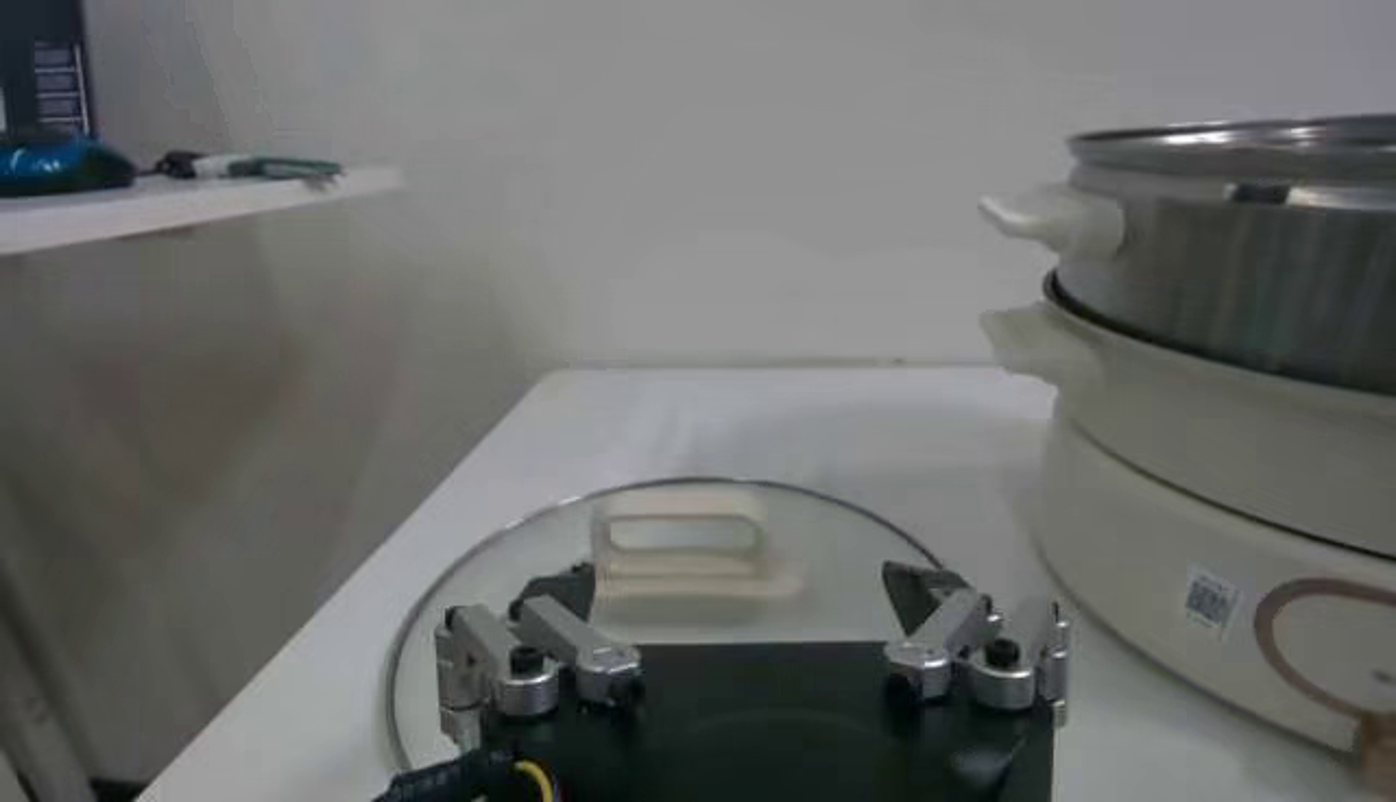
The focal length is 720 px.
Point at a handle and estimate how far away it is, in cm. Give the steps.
Pixel: (1039, 349)
Edge pixels: (1017, 373), (1062, 325)
Size in the image = √((1062 - 1017)² + (373 - 325)²) = 66 px
Actual size ≈ 3.0 cm
Distance from the camera = focal length × actual size / size in the image = 720 × 3.0 / 66 = 32.7 cm
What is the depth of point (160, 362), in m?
0.836
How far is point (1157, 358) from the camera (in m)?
0.269
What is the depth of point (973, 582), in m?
0.383
